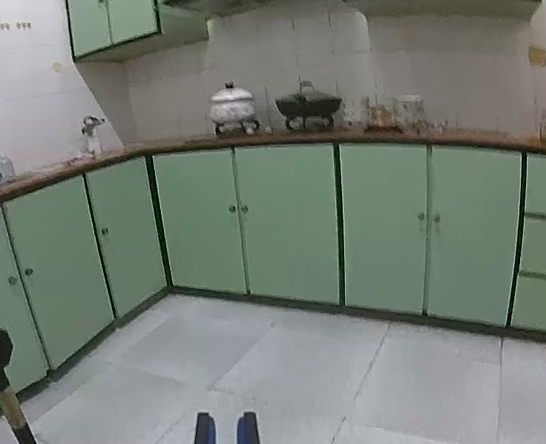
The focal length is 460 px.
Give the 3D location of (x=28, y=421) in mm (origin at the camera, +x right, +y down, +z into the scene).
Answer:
(-866, 678, 1326)

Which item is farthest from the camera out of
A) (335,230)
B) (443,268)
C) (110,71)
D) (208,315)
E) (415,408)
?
(110,71)

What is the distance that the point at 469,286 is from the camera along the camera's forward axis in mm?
1683

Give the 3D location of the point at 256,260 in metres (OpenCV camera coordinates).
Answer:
(-0.077, 0.175, 2.086)

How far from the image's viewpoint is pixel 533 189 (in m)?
1.48

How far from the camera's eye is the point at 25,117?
81.40 inches

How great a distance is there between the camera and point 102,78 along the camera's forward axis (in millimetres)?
2546

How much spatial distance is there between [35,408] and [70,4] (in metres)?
2.15

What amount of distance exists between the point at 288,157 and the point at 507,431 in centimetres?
131.2

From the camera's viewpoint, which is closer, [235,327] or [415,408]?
[415,408]

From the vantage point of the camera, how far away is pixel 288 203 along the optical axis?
6.344ft

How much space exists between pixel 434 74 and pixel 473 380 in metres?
1.38

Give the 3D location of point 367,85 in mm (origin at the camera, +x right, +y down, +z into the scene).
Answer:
(470, -685, 2159)

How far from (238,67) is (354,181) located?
3.459ft

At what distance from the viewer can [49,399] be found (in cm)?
146.0

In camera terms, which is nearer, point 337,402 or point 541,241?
point 337,402

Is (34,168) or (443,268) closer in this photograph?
(443,268)

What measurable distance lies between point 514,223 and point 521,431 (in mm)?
753

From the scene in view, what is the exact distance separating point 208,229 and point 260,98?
0.80 metres

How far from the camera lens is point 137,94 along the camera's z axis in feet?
8.96

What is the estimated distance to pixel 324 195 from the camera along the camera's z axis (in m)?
1.85

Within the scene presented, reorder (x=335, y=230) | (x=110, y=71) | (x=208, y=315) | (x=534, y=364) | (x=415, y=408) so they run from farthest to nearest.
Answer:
(x=110, y=71)
(x=208, y=315)
(x=335, y=230)
(x=534, y=364)
(x=415, y=408)

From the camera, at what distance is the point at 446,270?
5.614 feet
